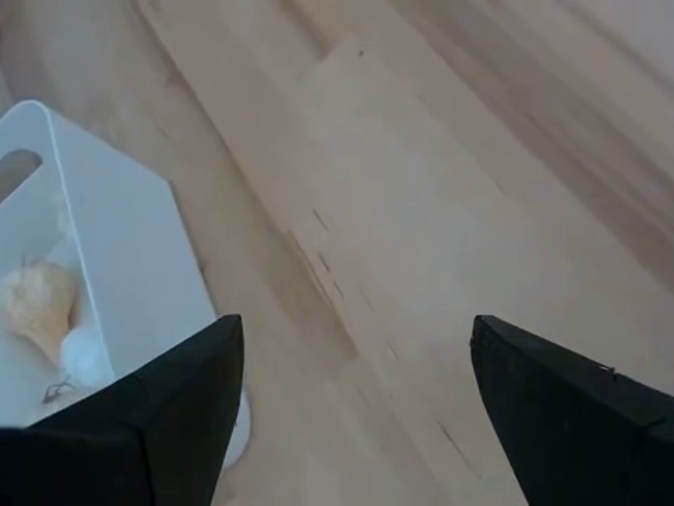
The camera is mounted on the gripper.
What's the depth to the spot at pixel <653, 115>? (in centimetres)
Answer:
It's about 17.6 centimetres away.
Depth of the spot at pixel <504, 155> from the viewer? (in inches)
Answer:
Looks like 7.7 inches.
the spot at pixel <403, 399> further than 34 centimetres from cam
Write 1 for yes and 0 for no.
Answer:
0
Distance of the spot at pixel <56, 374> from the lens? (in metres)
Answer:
Somewhere near 0.272 metres.
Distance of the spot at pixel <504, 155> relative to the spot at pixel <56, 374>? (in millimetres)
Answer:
That's roughly 280 millimetres.
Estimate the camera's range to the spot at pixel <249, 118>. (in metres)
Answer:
Depth: 0.257 metres.
